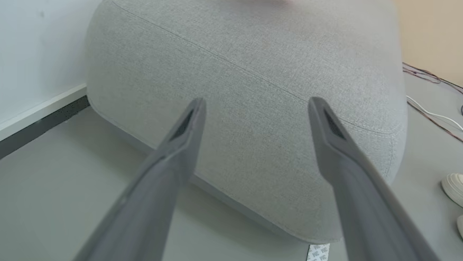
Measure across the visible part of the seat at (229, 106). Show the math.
Real span ≈ 55.8 cm
Opposite edges: (91, 107), (406, 105)
Apparent span = √((406 - 91)² + (107 - 105)²) = 315 px
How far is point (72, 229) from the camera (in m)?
0.415
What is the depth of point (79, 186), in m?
0.473
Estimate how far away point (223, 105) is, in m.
0.367
